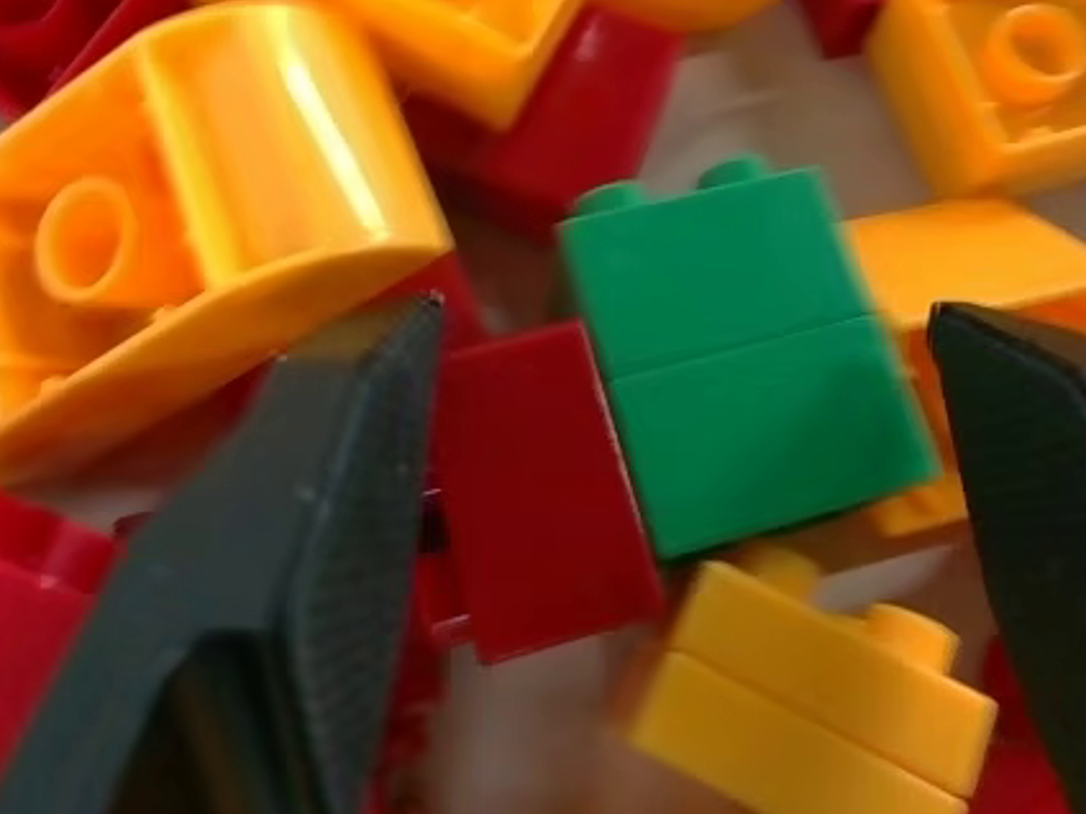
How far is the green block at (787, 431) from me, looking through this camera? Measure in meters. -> 0.104 m
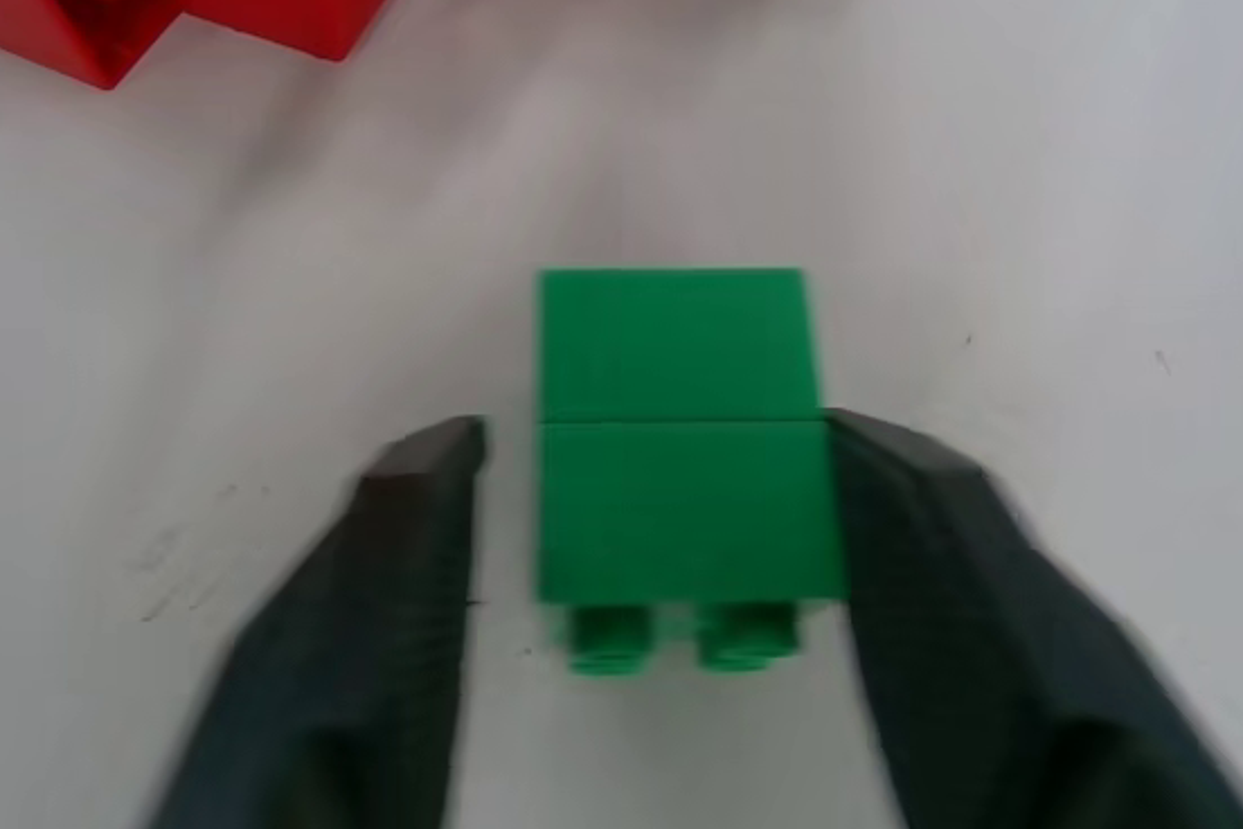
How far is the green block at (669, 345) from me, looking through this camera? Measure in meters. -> 0.104 m
